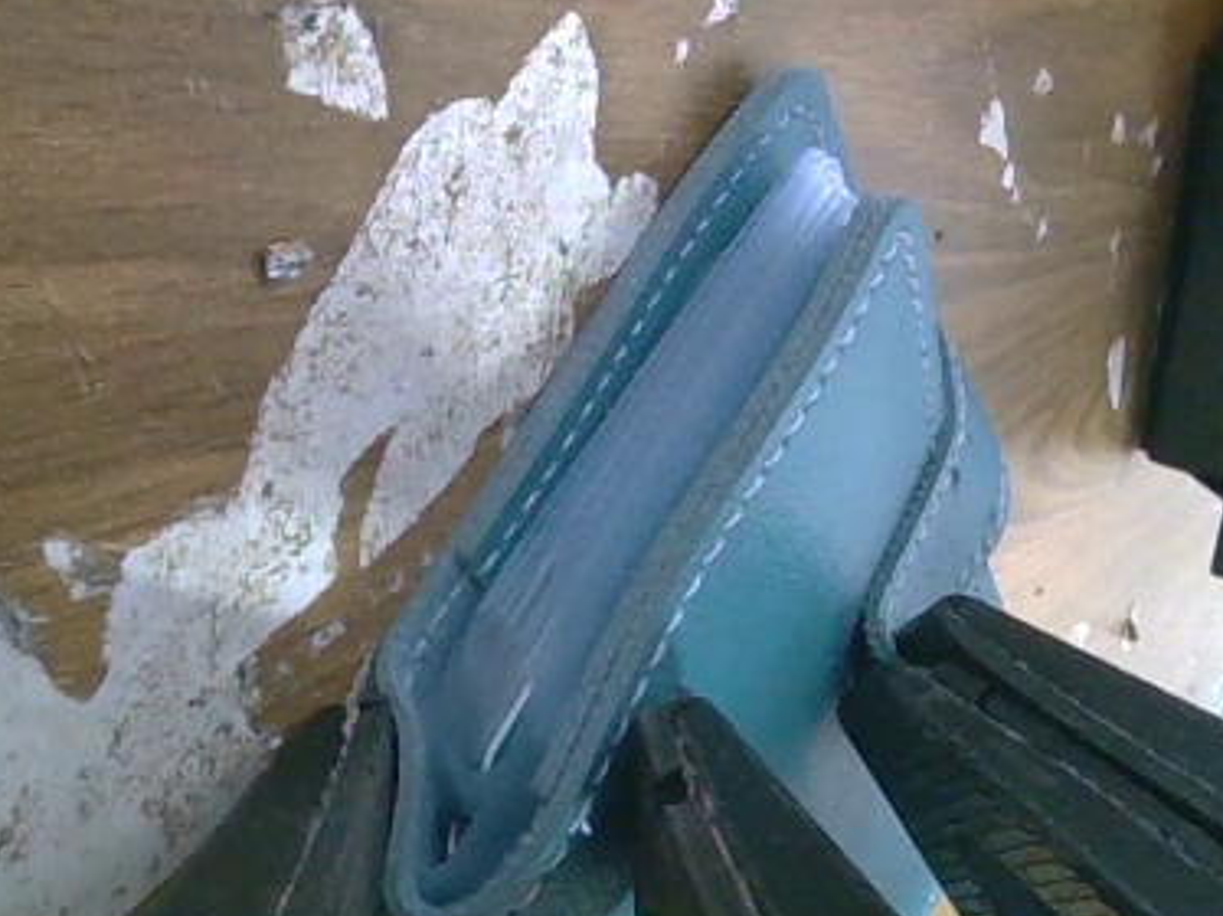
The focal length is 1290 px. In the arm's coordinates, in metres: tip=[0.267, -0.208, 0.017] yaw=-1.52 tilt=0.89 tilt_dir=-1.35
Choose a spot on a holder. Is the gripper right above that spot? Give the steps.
Holder: at (721, 505)
Spot straight below the gripper: (508, 778)
Offset right in the picture ≈ 0.013 m
Offset up in the picture ≈ 0.020 m
Picture right, in the arm's axes = (cos(yaw), sin(yaw)) = (cos(-1.52), sin(-1.52)) = (0.051, -0.999)
Picture up, in the arm's axes = (-sin(yaw), cos(yaw)) = (0.999, 0.051)
Move = offset right · picture right + offset up · picture up = 0.013 · (0.051, -0.999) + 0.020 · (0.999, 0.051) = (0.021, -0.012) m
New position = tip + move = (0.267, -0.208) + (0.021, -0.012) = (0.288, -0.220) m
Length of the move = √(0.021² + (-0.012)²) = 0.024 m
Lined up (within 0.02 m)? 0.024 ≥ 0.02, so no
